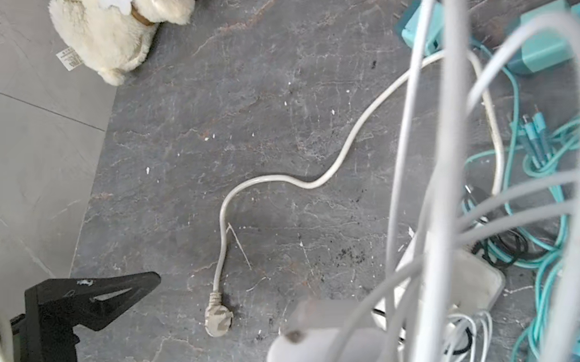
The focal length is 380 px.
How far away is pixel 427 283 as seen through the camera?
57mm

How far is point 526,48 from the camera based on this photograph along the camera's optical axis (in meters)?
0.30

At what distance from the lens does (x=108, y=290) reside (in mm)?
314

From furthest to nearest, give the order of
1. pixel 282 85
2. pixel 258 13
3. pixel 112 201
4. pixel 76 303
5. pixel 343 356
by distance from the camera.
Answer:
pixel 112 201
pixel 258 13
pixel 282 85
pixel 76 303
pixel 343 356

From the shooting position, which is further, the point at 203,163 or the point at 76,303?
the point at 203,163

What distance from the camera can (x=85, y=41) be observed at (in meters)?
0.63

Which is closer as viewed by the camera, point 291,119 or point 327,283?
point 327,283

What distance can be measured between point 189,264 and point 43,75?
1.444 feet

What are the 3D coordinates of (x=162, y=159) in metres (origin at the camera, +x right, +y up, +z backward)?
(-0.186, 0.027, -0.610)

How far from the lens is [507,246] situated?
0.29m

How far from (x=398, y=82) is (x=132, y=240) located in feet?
1.47

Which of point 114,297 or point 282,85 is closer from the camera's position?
point 114,297

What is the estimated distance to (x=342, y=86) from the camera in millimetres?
436

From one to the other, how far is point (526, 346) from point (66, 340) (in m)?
0.36

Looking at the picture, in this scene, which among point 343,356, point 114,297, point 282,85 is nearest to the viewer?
point 343,356

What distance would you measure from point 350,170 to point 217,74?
0.27 meters

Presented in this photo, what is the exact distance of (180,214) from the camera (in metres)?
0.56

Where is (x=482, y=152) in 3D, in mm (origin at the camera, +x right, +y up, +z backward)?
(174, 24, -327)

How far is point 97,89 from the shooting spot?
79.6 centimetres

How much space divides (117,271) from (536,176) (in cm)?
58.1

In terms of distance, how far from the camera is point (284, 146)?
0.47 meters

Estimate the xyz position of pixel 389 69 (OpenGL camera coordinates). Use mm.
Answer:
(107, 110, -404)

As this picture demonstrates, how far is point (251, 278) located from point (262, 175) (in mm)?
116
